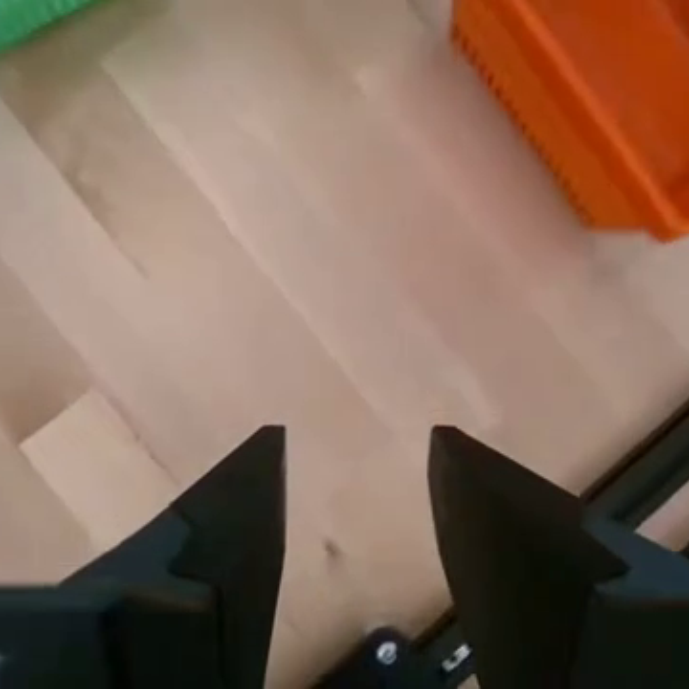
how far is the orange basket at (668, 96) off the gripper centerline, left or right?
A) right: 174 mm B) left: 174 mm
A) right: 174 mm
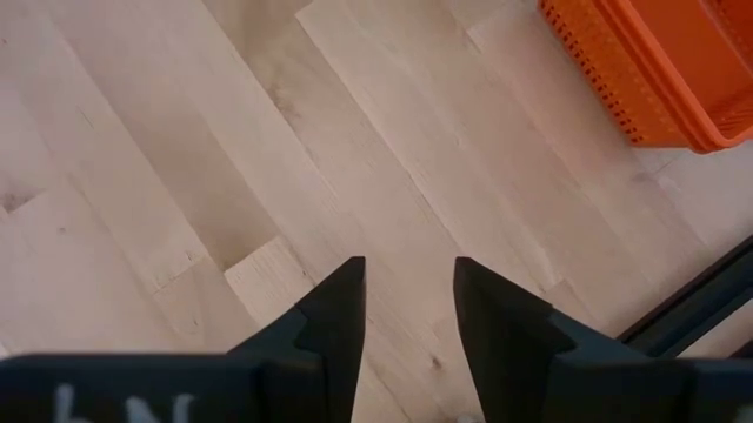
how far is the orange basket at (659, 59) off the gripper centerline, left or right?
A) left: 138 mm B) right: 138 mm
B) right: 138 mm
